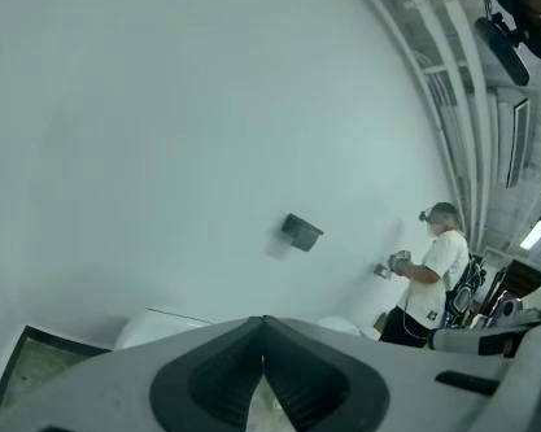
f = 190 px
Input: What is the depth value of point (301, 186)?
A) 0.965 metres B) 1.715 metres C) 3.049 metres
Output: A) 0.965 metres
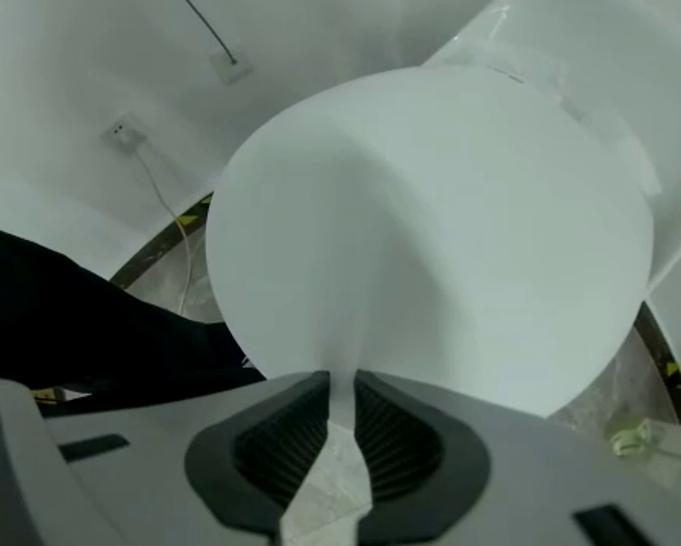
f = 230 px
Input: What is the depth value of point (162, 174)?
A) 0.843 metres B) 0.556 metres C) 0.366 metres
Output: B) 0.556 metres
